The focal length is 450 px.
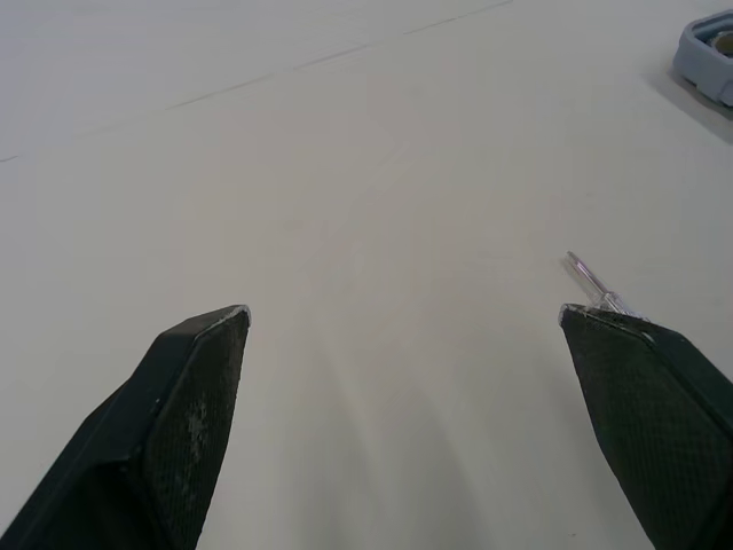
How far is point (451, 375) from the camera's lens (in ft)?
0.516

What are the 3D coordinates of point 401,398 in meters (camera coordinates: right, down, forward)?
(0.011, 0.042, 0.156)

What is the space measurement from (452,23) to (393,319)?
24.1 centimetres

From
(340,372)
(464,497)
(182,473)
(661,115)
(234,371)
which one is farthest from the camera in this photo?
(661,115)

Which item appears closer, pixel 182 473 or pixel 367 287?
pixel 182 473

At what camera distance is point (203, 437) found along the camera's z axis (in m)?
0.070

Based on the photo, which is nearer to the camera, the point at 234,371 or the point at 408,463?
the point at 234,371

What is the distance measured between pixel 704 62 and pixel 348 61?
200 mm

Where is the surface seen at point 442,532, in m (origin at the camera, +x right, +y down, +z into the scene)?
(0.021, 0.075, 0.131)

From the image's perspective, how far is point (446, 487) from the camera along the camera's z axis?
0.138 meters

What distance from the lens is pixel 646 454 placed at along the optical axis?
0.070m

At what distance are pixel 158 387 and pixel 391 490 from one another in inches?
3.97

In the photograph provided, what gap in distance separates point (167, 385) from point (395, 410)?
104 millimetres

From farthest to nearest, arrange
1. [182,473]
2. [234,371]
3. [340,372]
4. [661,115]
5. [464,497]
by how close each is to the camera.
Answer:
[661,115], [340,372], [464,497], [234,371], [182,473]

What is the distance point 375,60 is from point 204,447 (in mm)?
280

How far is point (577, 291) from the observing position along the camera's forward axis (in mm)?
171

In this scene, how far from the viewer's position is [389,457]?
0.479ft

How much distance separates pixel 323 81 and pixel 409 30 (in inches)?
3.15

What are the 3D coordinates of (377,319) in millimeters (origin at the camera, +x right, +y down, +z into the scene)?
(2, 17, 175)

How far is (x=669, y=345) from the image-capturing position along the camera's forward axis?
7.0 cm

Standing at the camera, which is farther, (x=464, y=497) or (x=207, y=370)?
(x=464, y=497)

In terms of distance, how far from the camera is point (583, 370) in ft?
0.300

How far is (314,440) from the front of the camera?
150 millimetres
